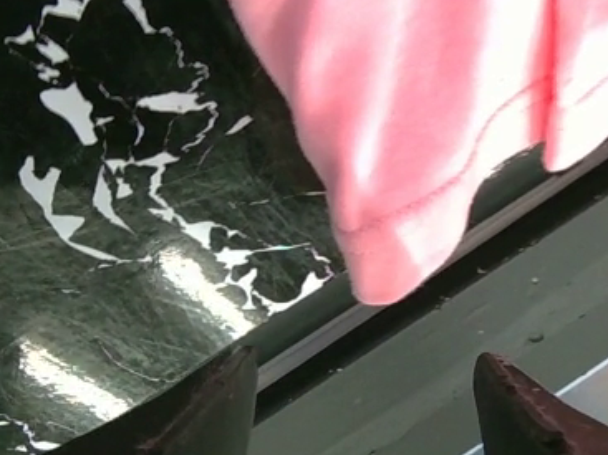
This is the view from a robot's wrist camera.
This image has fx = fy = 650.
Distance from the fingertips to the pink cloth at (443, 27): 7.6 cm.
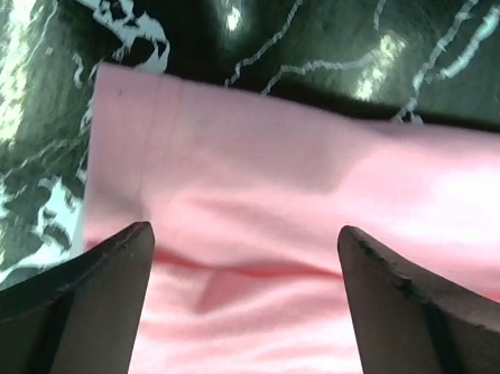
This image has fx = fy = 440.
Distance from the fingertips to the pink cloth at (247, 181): 1.8 cm.
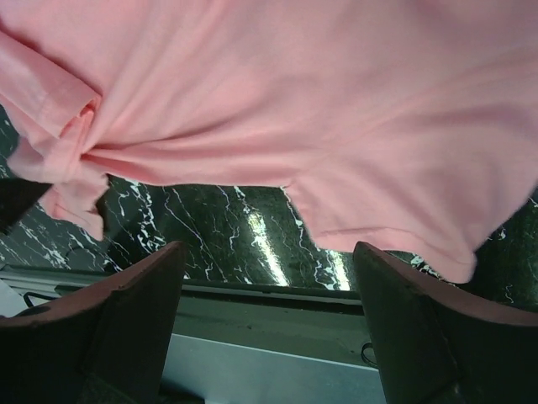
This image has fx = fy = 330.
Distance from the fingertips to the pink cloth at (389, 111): 13.6 cm.
